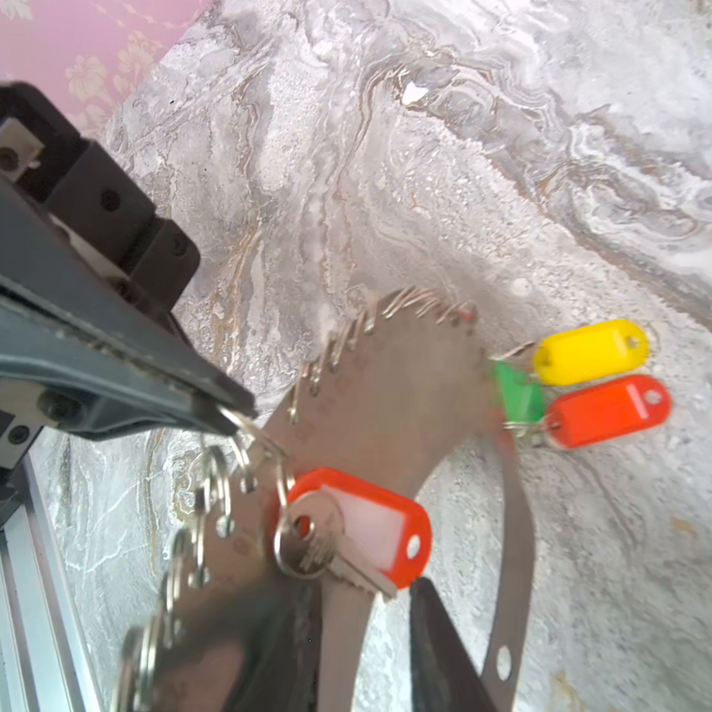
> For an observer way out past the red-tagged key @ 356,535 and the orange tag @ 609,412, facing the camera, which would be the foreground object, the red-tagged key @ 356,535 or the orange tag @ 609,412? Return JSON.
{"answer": "the orange tag"}
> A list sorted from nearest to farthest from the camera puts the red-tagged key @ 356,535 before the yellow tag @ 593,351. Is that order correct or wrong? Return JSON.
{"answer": "correct"}
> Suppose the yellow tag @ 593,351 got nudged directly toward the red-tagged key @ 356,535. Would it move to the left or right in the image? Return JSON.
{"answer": "left"}
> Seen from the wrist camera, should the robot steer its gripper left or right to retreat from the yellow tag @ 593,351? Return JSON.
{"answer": "left"}
